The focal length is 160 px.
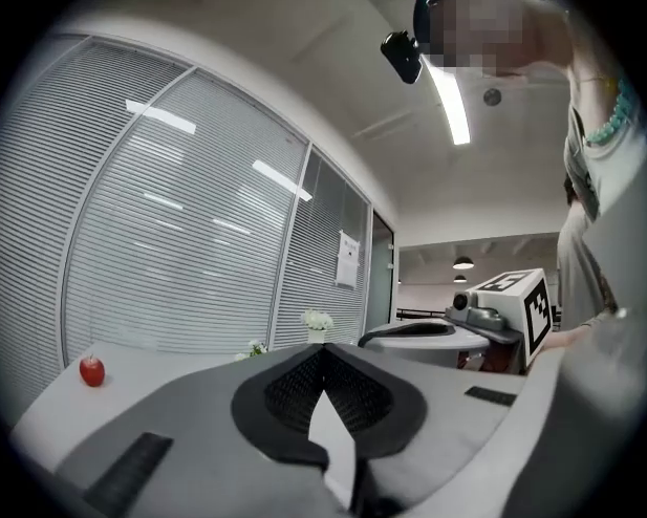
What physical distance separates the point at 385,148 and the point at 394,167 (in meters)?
0.48

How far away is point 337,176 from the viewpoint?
156.1 centimetres

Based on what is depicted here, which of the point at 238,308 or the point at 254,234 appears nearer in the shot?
the point at 238,308

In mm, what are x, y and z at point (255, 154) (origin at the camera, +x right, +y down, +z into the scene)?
(-453, -701, 904)

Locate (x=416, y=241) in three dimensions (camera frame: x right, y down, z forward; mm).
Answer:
(1610, -306, 2501)

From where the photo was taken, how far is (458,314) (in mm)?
138

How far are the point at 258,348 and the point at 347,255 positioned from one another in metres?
1.20

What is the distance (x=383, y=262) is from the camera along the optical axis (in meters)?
2.47

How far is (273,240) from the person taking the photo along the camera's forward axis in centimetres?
97.5

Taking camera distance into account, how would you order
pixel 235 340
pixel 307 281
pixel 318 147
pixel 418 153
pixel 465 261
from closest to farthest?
pixel 235 340 < pixel 307 281 < pixel 318 147 < pixel 418 153 < pixel 465 261

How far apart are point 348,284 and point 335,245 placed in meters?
0.40

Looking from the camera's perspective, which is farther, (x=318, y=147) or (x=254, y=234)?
(x=318, y=147)

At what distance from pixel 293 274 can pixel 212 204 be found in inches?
25.37

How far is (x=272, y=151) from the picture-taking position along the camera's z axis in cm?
100.1

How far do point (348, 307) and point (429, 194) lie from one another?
2629mm

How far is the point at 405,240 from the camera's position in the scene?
8.678 feet

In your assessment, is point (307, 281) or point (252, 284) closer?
point (252, 284)

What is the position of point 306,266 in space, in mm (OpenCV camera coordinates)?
(-123, 58, 1155)

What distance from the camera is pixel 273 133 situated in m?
1.01

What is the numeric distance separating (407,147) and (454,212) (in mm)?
1363

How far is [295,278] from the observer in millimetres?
1066

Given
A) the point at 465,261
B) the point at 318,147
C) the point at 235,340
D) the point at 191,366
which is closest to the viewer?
the point at 191,366

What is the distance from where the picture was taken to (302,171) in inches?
46.22
